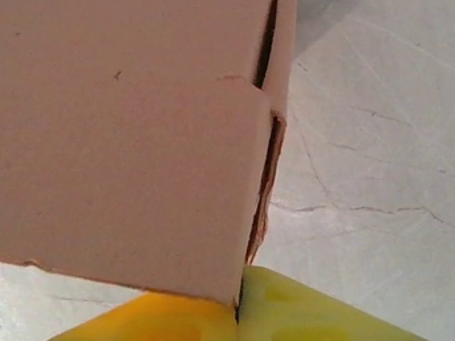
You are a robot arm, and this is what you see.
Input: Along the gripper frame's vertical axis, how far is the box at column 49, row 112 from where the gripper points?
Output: Up: 2.8 centimeters.
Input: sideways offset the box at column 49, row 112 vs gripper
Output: Left: 3.4 centimeters.
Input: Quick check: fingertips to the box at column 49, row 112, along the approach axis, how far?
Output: ~1.7 centimeters.
